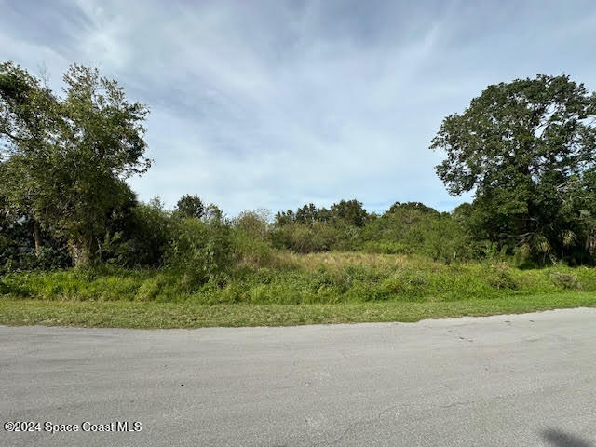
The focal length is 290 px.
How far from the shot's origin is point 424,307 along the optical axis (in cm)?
890

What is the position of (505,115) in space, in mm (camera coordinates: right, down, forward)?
(14346, -7447, 19766)

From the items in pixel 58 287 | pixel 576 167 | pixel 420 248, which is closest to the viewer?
pixel 58 287

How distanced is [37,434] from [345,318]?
600 centimetres

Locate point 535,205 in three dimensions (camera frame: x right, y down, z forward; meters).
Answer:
(16.40, -1.25, 19.67)

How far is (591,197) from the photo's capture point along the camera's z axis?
17.0 metres

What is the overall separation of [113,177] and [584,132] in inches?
1085

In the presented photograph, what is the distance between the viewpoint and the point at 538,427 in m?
2.69

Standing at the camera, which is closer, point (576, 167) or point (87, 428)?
point (87, 428)

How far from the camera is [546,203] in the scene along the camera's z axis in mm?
18750

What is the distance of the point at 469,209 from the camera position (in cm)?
2230

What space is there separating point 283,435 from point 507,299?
39.0 ft

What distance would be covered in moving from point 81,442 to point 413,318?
6.96m

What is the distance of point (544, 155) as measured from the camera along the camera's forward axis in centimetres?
1892

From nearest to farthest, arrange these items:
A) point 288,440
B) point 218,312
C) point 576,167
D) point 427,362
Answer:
point 288,440
point 427,362
point 218,312
point 576,167

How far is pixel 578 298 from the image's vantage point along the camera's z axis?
11023mm

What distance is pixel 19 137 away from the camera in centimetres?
1128

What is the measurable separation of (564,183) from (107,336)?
25.1m

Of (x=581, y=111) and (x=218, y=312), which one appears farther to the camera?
(x=581, y=111)

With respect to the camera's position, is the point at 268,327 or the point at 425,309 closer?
the point at 268,327

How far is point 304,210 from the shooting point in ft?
209

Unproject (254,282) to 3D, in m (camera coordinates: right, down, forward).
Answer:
(-1.77, 2.42, 11.70)

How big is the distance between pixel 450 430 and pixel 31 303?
38.9 ft
